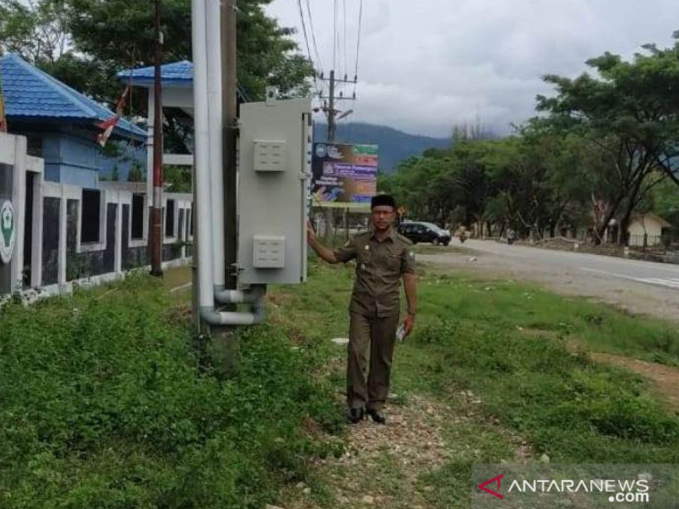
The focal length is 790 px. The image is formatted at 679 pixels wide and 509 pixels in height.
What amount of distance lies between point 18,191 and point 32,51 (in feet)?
80.4

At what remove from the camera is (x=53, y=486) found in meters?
3.50

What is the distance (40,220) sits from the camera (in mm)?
11365

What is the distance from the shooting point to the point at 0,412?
4399 millimetres

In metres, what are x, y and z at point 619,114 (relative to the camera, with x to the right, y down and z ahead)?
(13.22, -6.63, 36.97)

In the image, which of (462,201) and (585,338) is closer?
(585,338)

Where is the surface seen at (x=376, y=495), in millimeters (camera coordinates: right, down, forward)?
(197, 1286, 4191)

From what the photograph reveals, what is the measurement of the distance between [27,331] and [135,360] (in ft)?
4.84

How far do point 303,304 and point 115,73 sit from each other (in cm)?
1669

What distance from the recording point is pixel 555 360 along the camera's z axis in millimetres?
7963

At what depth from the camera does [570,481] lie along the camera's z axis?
440cm

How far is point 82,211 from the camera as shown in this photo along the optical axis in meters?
13.8

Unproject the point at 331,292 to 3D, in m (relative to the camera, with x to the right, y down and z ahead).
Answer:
(-0.16, 0.75, 15.41)

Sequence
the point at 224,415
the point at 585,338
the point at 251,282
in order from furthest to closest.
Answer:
the point at 585,338 > the point at 251,282 > the point at 224,415

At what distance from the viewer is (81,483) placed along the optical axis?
3.58 m

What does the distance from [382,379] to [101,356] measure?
6.82 feet

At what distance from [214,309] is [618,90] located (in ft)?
117

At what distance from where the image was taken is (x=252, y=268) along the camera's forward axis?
553 cm

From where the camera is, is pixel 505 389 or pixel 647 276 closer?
pixel 505 389

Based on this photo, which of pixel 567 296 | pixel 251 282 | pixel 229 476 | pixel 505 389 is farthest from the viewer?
pixel 567 296

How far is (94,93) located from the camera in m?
27.3

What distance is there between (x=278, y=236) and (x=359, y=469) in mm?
1743

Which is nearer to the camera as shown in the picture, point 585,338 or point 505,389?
point 505,389
